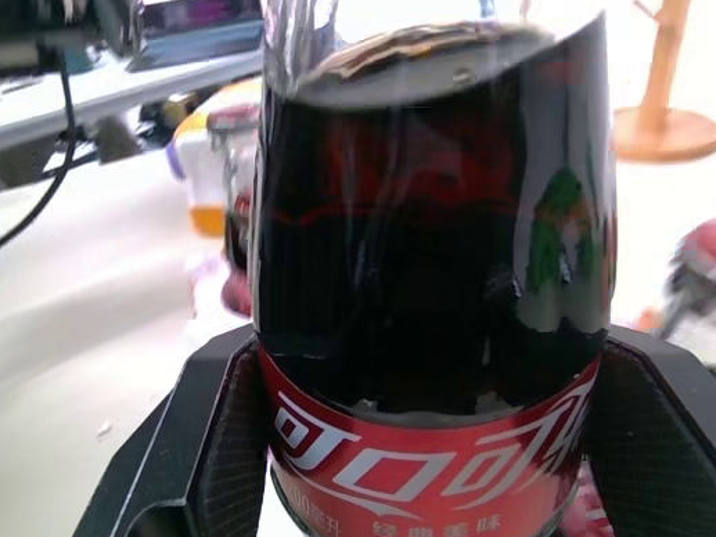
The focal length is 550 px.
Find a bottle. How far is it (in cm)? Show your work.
Position in the image: (427, 472)
Edges: (254, 305), (608, 305)
Size in pixels = 608 − 254 = 354 px
True size ≈ 4.4 cm
Distance = focal length × true size ÷ size in pixels = 550 × 4.4 ÷ 354 = 6.8 cm
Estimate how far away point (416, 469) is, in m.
0.07
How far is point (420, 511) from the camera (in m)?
0.07
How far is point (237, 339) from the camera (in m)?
0.08
